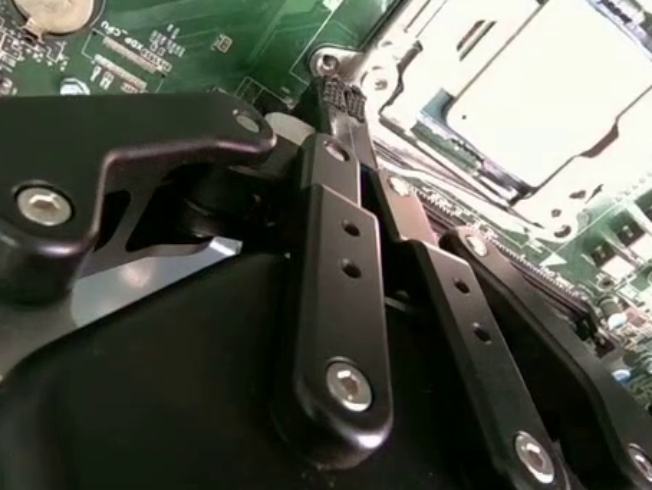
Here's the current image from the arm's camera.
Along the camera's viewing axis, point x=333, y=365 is 0.07 meters out.
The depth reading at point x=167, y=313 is 0.07 meters.
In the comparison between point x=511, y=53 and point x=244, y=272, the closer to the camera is point x=244, y=272.
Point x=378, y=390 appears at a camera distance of 0.07 meters.
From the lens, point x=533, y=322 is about 0.12 meters away.
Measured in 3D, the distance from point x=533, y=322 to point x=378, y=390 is 0.06 meters.
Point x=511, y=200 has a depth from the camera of 0.18 meters.
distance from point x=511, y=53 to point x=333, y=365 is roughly 0.10 meters
